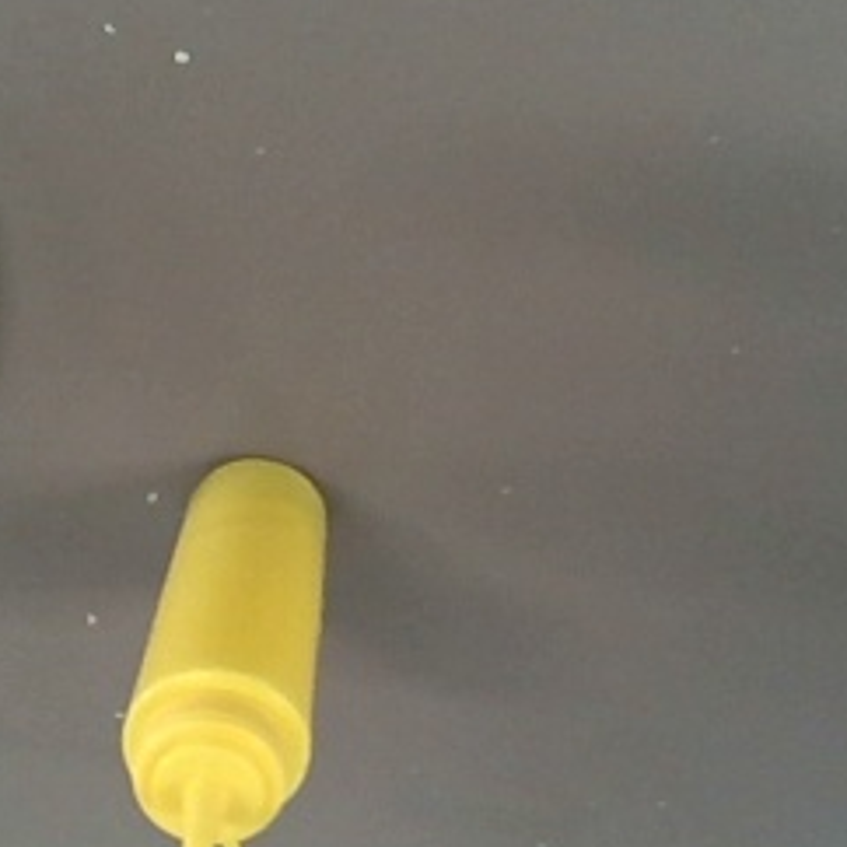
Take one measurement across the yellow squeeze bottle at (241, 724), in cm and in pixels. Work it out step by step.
Real span ≈ 4.6 cm
Endpoints: (128, 716), (309, 729)
Span in the image = √((309 − 128)² + (729 − 716)²) = 181 px
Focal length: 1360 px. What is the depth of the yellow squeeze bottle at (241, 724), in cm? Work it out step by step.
Distance from the camera = focal length × real span / span in the image = 1360 × 4.6 / 181 = 34.6 cm
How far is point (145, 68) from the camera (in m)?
0.411
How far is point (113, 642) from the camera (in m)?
0.497
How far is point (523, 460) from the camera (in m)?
0.456
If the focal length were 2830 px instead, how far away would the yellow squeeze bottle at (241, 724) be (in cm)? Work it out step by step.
Distance from the camera = focal length × real span / span in the image = 2830 × 4.6 / 181 = 71.9 cm
